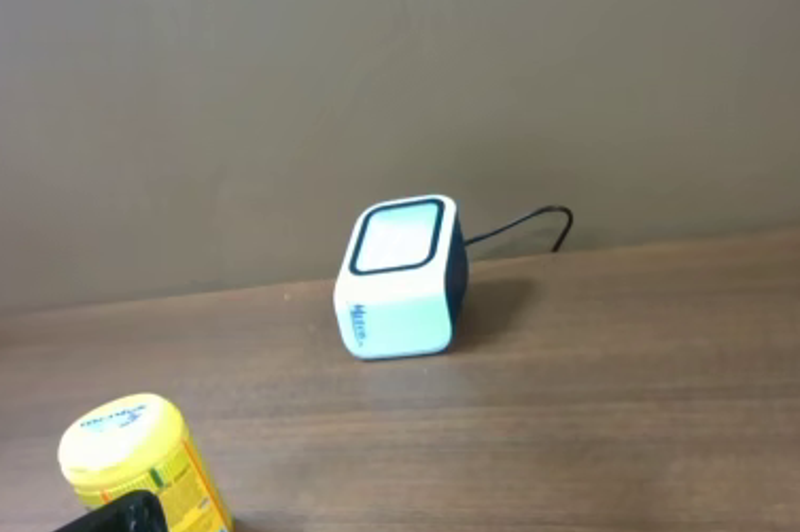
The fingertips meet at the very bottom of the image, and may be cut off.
which one closer to gripper, the yellow jar or the white barcode scanner?
yellow jar
